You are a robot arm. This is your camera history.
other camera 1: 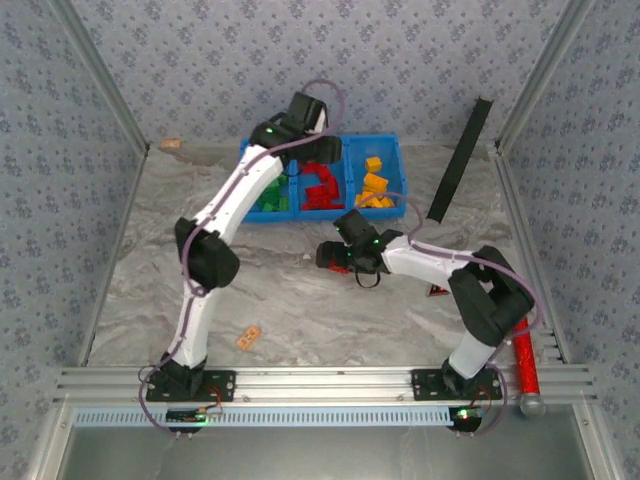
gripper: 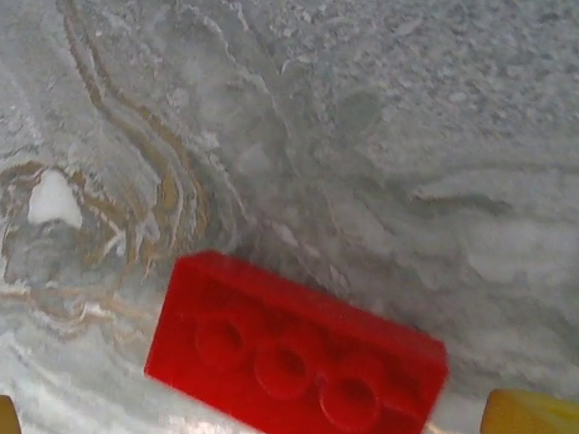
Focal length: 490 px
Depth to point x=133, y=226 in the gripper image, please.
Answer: 14.4 cm
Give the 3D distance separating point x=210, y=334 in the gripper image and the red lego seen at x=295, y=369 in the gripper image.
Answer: 2.1 cm
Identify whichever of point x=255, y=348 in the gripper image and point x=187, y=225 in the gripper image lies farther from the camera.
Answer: point x=187, y=225 in the gripper image
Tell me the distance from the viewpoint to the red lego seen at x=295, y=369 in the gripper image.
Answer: 11.0 cm
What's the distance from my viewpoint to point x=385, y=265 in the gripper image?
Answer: 12.5 cm
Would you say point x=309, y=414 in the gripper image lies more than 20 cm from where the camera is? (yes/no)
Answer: no
